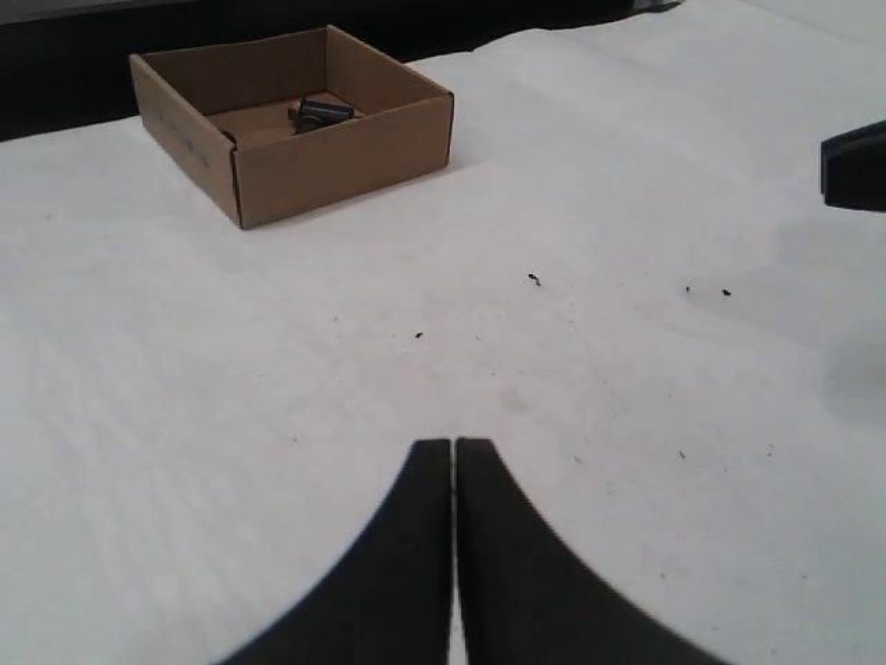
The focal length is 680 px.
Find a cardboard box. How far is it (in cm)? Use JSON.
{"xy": [238, 89], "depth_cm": 48.9}
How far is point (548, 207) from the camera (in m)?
0.426
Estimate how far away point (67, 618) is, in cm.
21.0
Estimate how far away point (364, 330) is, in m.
0.324
